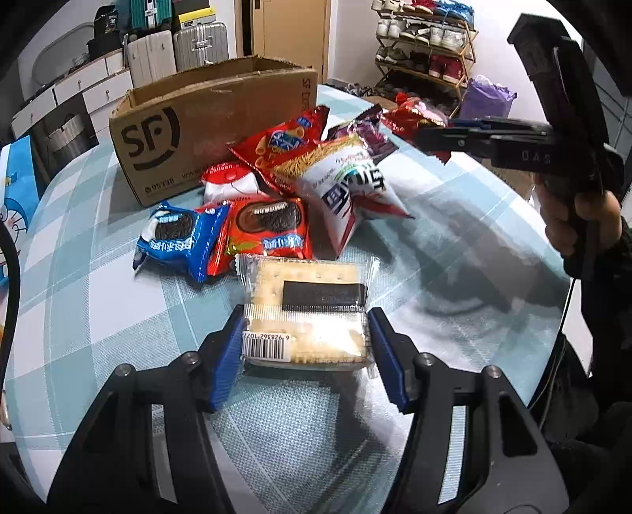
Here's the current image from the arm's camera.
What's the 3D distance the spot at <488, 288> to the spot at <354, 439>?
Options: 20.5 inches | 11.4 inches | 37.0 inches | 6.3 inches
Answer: 6.3 inches
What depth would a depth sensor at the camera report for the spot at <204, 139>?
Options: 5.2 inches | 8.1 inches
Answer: 8.1 inches
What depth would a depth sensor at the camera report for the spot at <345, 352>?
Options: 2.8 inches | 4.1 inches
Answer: 4.1 inches
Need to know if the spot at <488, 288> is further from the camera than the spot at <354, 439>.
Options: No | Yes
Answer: Yes
